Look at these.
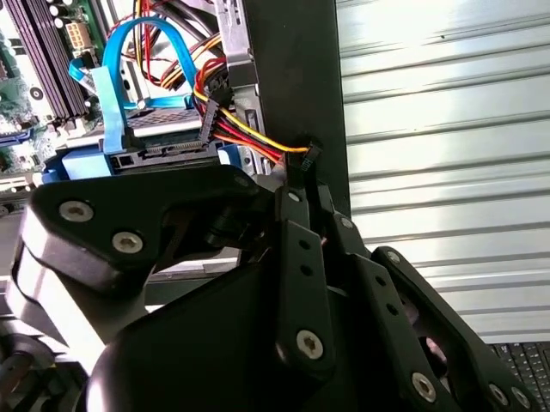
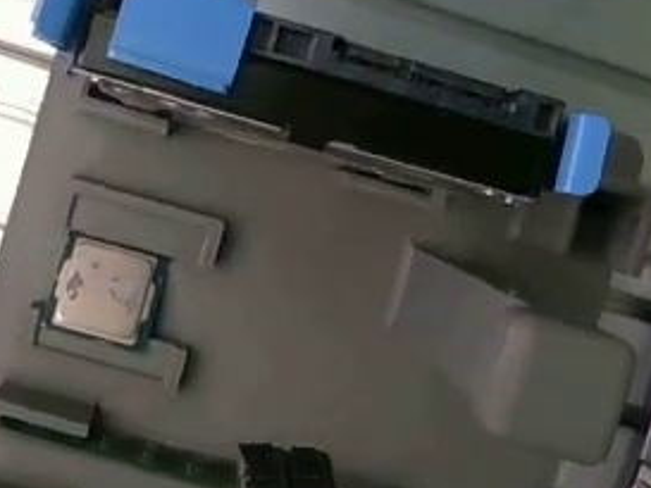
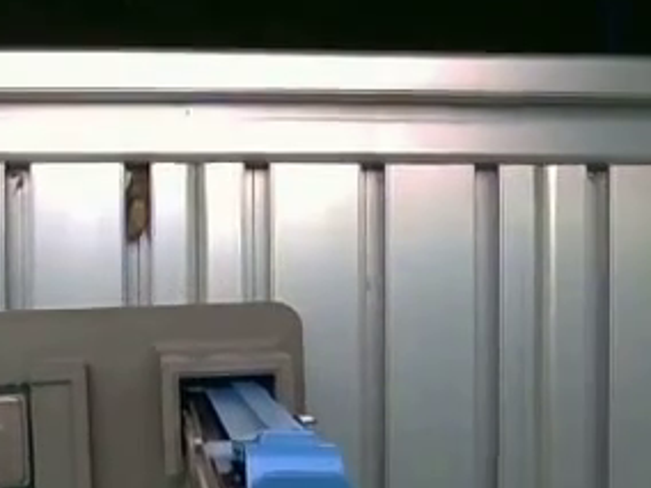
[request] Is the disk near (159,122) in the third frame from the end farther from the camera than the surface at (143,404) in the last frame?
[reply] no
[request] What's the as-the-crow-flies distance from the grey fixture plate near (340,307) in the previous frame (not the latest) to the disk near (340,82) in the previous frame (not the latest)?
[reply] 16.8 cm
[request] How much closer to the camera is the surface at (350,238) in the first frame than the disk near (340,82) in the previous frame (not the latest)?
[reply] 7.4 cm
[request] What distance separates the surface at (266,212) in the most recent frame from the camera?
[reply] 30.8 cm
